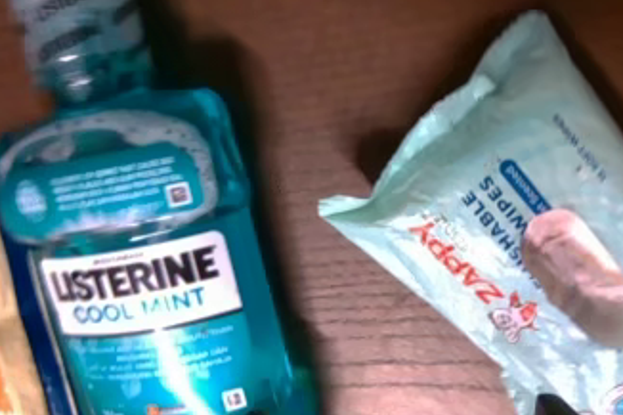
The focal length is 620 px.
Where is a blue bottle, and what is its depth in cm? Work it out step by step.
Pixel: (117, 182)
Endpoints: (29, 266), (250, 197)
Size in pixels = √((250 − 29)² + (266 − 197)²) = 232 px
Physical size ≈ 6.7 cm
Depth = focal length × physical size / size in pixels = 620 × 6.7 / 232 = 17.9 cm
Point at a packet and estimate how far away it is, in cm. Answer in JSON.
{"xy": [520, 218], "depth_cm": 16.6}
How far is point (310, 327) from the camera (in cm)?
21.3
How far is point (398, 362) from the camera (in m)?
0.214
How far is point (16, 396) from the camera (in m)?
0.188
